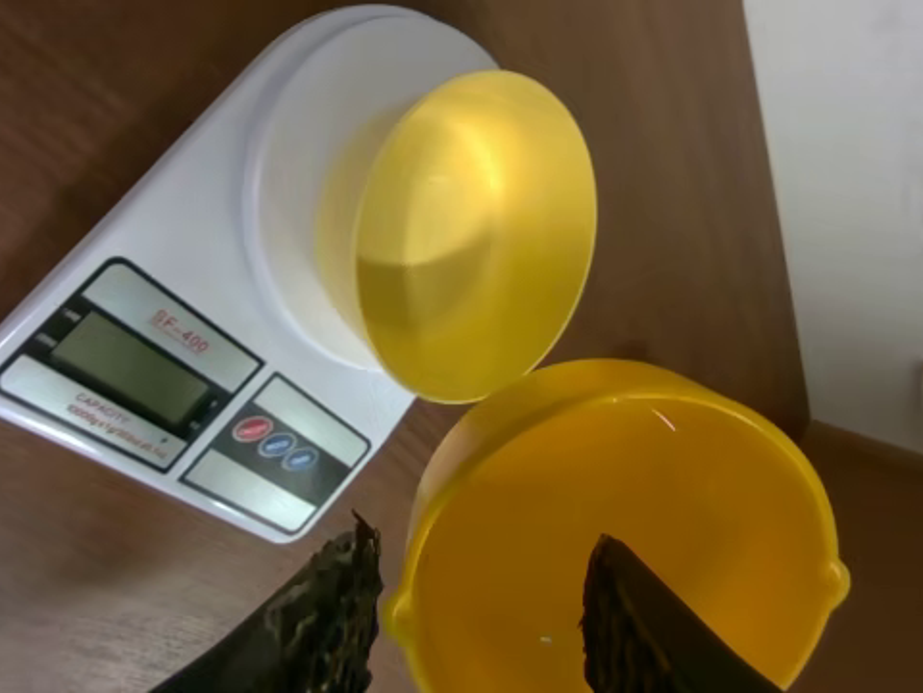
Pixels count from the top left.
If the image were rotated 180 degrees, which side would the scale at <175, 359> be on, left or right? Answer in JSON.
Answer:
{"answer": "right"}
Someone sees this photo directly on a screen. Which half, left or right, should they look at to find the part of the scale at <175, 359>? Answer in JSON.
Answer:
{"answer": "left"}
